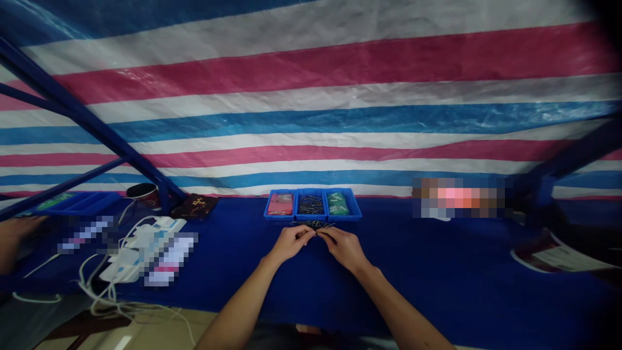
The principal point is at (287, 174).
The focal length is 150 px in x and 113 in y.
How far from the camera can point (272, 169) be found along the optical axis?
539 millimetres

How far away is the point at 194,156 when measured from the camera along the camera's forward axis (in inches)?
19.45

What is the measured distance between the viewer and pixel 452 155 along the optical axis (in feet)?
1.424

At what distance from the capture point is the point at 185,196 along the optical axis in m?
0.642

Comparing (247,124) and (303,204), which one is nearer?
(247,124)

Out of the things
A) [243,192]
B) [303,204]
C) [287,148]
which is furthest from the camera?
[243,192]

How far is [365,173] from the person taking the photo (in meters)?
0.518

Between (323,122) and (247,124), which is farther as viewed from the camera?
(247,124)

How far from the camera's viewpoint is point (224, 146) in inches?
18.66

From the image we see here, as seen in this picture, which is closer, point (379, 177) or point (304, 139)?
point (304, 139)

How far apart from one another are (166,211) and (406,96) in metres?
0.873

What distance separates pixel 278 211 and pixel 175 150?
0.411 meters

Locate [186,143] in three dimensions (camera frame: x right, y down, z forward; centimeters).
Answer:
(-30.8, -12.6, 46.1)

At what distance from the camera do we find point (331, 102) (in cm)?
33.8

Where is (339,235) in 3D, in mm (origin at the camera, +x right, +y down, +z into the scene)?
(117, 183, 344)

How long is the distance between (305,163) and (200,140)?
13.41 inches

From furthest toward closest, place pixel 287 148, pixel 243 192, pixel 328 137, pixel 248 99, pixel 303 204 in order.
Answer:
pixel 243 192 → pixel 303 204 → pixel 287 148 → pixel 328 137 → pixel 248 99

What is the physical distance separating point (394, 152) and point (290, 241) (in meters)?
0.421

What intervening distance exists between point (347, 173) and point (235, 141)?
1.296ft

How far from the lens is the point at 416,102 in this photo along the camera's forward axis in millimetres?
317

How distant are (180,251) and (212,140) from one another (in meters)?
0.444

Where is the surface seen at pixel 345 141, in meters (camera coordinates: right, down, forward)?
(0.157, -0.119, 0.417)

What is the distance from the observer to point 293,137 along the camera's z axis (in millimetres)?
442
